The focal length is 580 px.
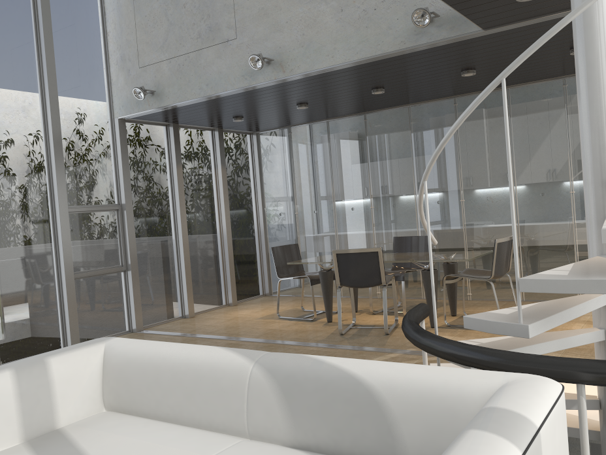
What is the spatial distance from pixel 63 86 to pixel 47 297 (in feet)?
7.95

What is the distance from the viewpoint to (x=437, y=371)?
2218 millimetres

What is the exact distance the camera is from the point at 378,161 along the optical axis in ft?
27.1

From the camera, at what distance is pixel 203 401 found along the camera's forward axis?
2.74m

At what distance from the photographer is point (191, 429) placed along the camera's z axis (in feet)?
8.98

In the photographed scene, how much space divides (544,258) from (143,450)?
5.91m

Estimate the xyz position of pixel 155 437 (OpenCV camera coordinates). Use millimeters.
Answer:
(-673, 956, 2656)

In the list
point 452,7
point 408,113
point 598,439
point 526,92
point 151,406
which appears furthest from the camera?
point 408,113

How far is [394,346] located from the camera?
5.53 metres

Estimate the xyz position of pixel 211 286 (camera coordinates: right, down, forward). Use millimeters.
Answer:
(-1353, 867, 8609)

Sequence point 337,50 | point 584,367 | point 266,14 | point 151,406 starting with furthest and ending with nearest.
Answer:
point 266,14
point 337,50
point 151,406
point 584,367

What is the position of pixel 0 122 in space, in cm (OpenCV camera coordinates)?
(-318, -110, 609)

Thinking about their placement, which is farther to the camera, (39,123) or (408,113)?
(408,113)

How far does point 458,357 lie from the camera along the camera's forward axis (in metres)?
2.62

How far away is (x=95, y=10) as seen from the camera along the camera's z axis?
23.4ft

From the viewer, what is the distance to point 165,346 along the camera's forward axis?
10.0ft

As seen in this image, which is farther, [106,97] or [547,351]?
[106,97]

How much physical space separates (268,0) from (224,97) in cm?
118

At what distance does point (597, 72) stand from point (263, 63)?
3.35 metres

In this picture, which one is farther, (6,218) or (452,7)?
(6,218)

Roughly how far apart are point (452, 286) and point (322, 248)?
8.80 feet

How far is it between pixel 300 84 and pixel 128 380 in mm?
3960

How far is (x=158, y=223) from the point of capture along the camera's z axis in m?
7.81
